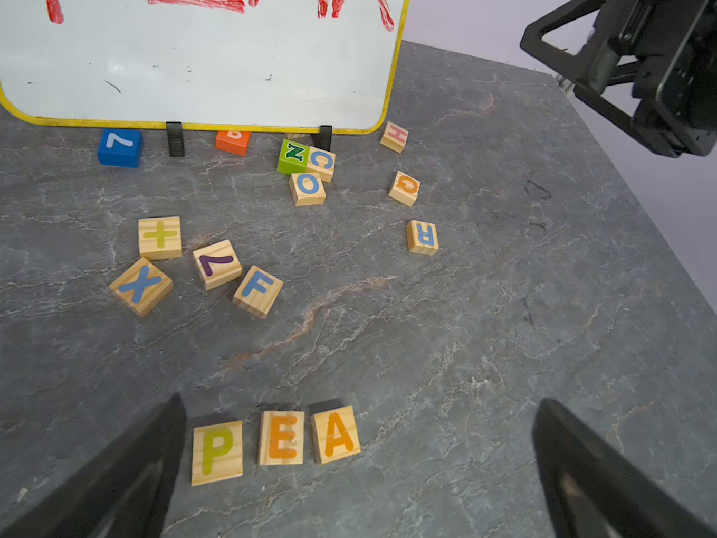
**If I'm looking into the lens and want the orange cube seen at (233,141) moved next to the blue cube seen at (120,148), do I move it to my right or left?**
Right.

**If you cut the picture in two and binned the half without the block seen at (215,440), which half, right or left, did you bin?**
Right.

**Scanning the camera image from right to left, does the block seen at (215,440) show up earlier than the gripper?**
No.

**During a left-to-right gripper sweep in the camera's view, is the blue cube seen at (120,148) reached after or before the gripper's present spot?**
Before.

